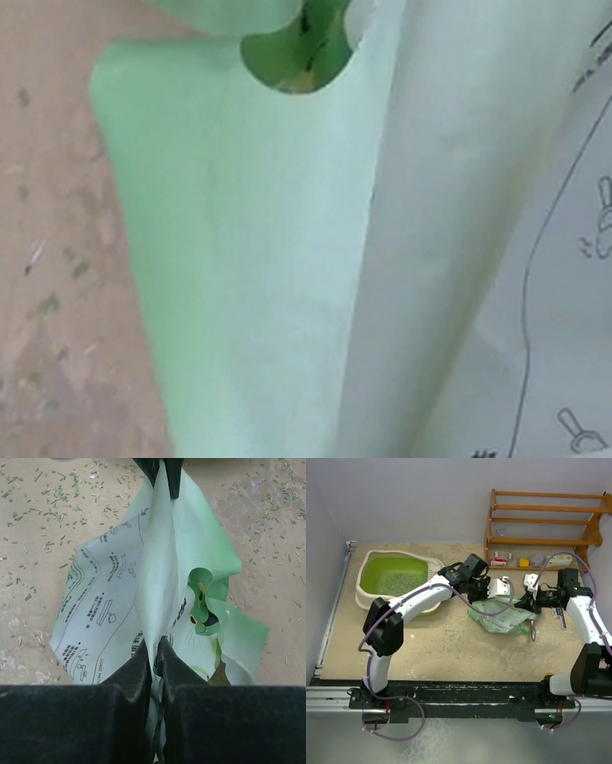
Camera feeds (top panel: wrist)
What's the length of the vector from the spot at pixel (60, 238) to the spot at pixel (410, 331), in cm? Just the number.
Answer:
23.1
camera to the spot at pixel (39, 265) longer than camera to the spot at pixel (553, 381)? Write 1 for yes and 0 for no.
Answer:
1
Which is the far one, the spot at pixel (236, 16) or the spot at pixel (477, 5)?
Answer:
spot at pixel (236, 16)
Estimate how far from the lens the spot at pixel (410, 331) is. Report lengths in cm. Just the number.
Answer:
9.7
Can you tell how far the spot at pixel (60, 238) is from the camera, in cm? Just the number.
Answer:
30.8
